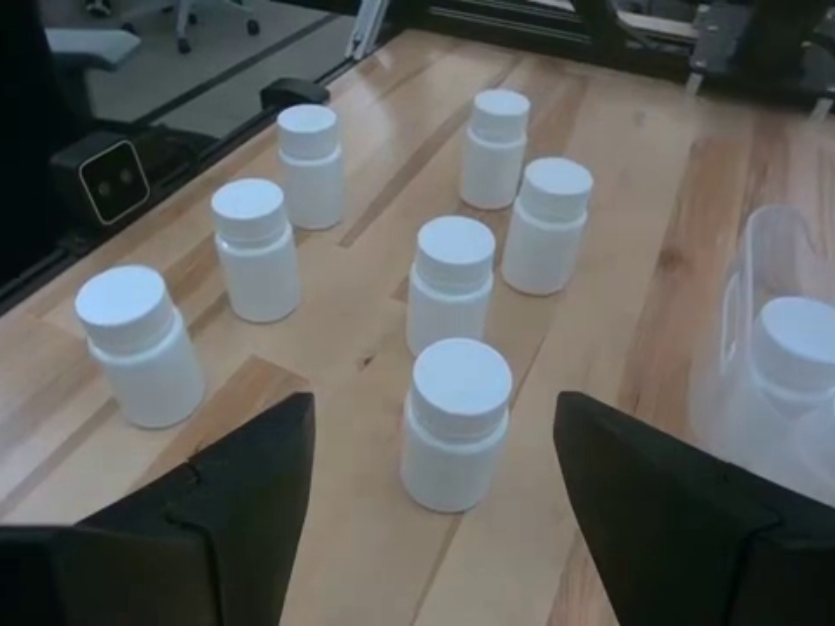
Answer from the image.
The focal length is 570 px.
Does the cap at (460, 392) appear on the left or right relative to the tool tip?

Right

Align with the bottle at (140, 345): left or right?

Left

In the direction the gripper is pointing, how far off is the cap at (460, 392) (millimetres)?

Approximately 80 millimeters

would 240 millimeters of forward travel leave the gripper short of the bottle at (140, 345)
(yes/no)

No

